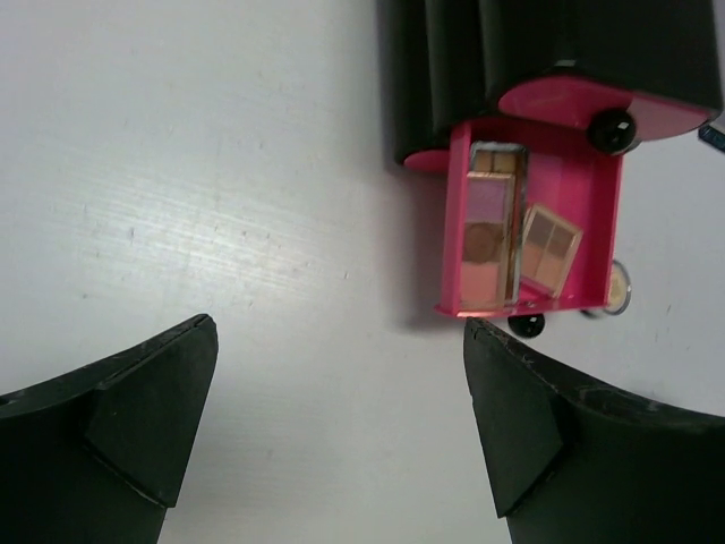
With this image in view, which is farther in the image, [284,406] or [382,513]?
[382,513]

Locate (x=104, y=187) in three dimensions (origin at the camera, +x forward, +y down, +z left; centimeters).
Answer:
(30.8, -6.2, 17.4)

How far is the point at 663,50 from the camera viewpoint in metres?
0.282

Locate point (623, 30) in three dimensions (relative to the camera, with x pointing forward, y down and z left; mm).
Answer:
(266, -149, -163)

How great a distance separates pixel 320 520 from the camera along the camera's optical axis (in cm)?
34.8

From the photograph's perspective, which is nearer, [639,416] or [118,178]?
[639,416]

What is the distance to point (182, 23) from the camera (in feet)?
1.118

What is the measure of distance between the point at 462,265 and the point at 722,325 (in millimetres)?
497

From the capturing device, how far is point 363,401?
1.222 ft

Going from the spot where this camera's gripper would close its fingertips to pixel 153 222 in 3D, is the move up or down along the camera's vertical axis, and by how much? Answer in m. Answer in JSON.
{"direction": "up", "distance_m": 0.055}

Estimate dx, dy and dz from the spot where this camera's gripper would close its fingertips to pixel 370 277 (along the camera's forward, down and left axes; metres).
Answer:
(0.237, -0.016, -0.020)

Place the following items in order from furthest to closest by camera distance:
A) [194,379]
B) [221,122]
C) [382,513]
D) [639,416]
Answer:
[382,513] → [221,122] → [194,379] → [639,416]

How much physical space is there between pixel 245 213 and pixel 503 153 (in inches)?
8.23

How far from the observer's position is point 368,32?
1.346 feet

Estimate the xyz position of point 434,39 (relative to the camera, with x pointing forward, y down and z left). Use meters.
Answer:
(0.329, -0.177, -0.060)

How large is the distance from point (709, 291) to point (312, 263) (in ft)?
1.857

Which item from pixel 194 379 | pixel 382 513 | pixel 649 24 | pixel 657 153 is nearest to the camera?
pixel 194 379

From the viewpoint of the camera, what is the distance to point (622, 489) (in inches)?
2.40

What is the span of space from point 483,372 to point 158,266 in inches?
10.37

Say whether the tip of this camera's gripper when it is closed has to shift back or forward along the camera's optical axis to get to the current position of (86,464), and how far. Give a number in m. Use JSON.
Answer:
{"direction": "back", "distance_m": 0.071}

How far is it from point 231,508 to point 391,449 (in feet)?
0.445

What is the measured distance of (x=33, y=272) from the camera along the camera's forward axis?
286 mm

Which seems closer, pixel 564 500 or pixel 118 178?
pixel 564 500

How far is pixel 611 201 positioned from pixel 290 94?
294 mm

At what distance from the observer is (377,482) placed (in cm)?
37.1

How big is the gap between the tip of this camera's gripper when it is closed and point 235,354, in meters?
0.207

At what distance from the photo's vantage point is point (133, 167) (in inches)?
12.48
